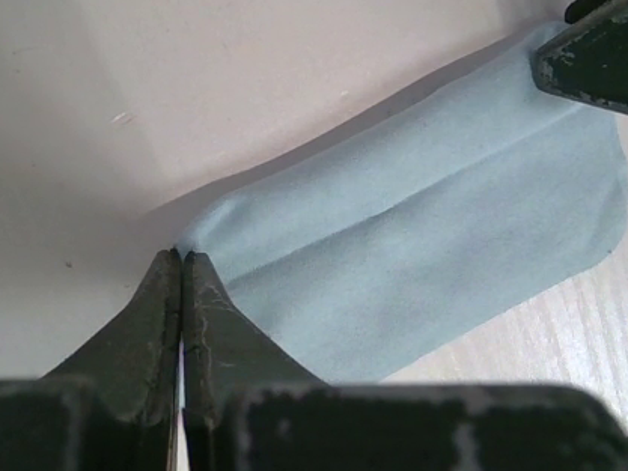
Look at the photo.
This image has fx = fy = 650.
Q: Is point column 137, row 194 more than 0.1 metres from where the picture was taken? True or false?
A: True.
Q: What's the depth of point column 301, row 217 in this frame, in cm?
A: Around 16.0 centimetres.
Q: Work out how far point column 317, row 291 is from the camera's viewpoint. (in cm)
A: Around 16.8 centimetres.
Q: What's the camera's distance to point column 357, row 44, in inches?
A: Around 6.1 inches.
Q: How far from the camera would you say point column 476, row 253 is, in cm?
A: Around 18.5 centimetres.
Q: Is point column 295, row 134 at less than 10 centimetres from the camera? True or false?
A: False.
